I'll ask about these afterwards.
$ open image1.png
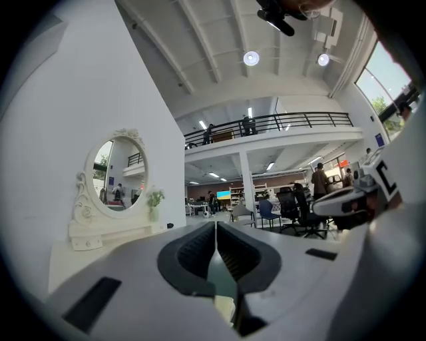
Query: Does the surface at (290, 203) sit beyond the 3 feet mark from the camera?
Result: yep
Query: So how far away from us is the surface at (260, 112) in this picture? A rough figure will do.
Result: ~15 feet
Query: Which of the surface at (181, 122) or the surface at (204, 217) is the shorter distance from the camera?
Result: the surface at (181, 122)
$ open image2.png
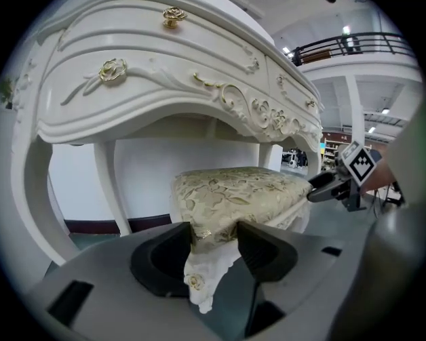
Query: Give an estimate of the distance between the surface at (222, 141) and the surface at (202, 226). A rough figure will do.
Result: ~2 feet
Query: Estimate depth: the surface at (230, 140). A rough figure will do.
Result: ~2 feet
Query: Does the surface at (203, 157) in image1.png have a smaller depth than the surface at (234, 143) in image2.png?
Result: nope
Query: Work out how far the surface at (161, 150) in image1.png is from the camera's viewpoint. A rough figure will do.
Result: ~3 feet
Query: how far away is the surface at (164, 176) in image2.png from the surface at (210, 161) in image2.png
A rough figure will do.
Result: ~1 foot
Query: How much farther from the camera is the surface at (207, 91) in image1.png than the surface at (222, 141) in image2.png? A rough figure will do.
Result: 12 feet
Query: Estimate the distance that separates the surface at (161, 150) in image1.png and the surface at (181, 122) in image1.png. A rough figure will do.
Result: ~16 feet
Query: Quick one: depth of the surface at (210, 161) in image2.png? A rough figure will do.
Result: ~2 feet
